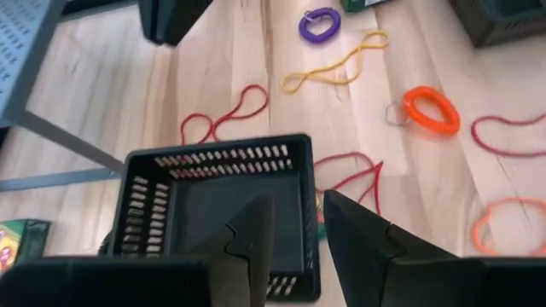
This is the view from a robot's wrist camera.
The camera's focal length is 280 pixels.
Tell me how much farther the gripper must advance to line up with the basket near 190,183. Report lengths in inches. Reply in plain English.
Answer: Along where the gripper points, the separation between its tips and the basket near 190,183 is 5.9 in.
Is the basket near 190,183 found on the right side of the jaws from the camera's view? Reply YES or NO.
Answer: NO
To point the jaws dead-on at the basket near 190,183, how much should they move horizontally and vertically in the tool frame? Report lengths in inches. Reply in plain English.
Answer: In the end effector's frame, pointing the fingers straight at the basket near 190,183 calls for a shift of 3.7 in to the left and 2.5 in down.
